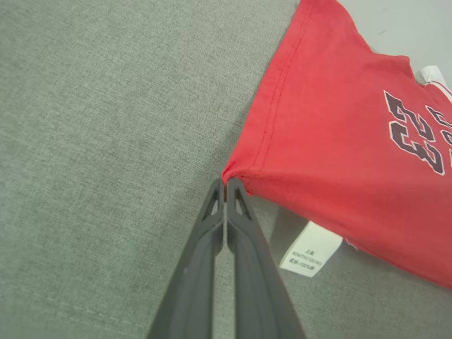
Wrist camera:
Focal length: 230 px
What width must the gripper clear to close on the white printed care label near (x=317, y=243), in cm? Digits only.
3.3
Can you see whether the white printed care label near (x=317, y=243) or the red garment near (x=363, y=151) is farther from the camera?
red garment
